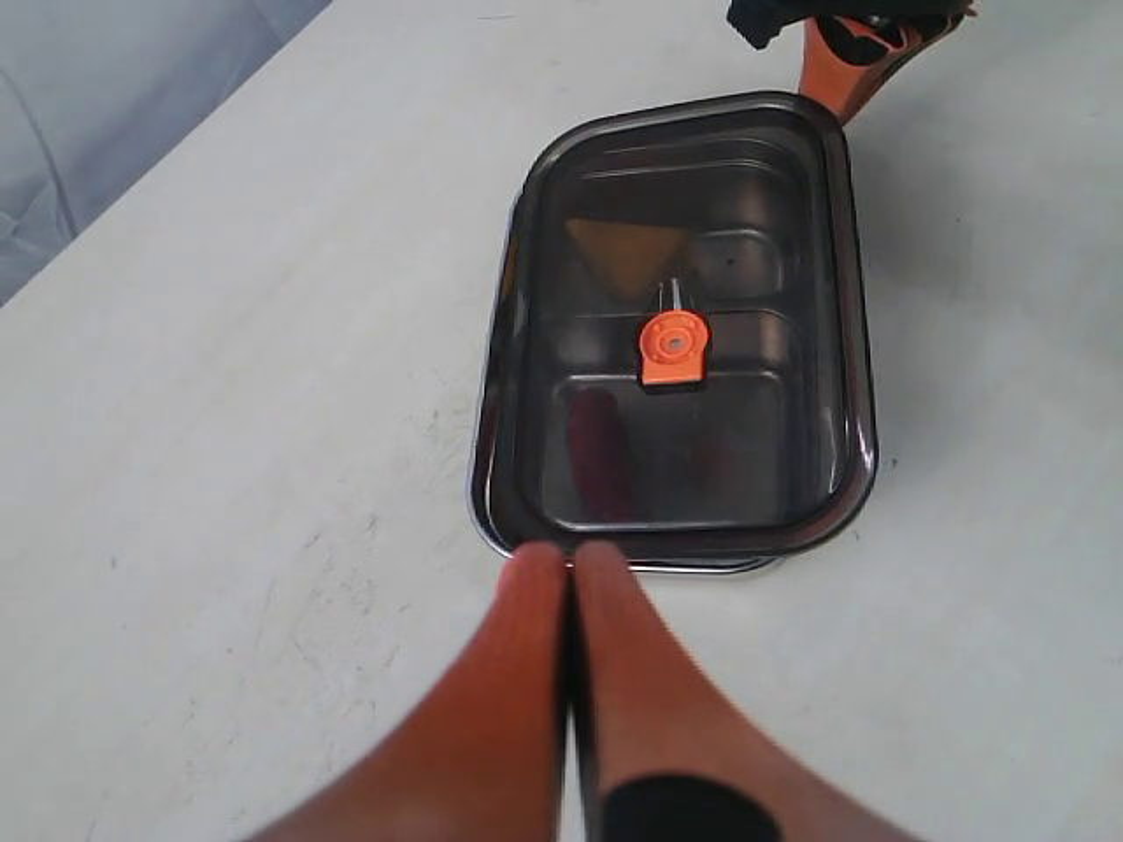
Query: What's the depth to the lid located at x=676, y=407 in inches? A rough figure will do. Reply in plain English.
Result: I'd estimate 17 inches.
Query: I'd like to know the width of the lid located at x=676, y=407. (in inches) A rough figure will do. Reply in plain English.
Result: Best guess: 7 inches.
